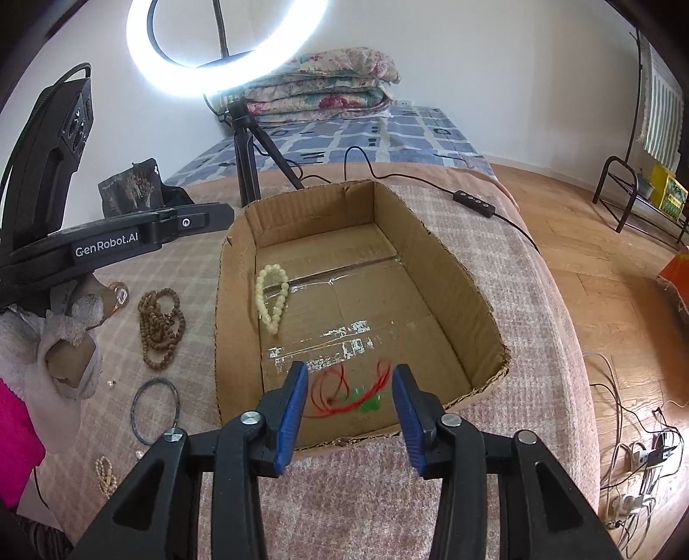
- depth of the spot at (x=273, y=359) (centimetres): 21.2
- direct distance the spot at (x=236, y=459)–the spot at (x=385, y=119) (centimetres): 109.8
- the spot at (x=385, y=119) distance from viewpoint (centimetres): 84.9
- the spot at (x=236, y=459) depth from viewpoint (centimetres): 5.7
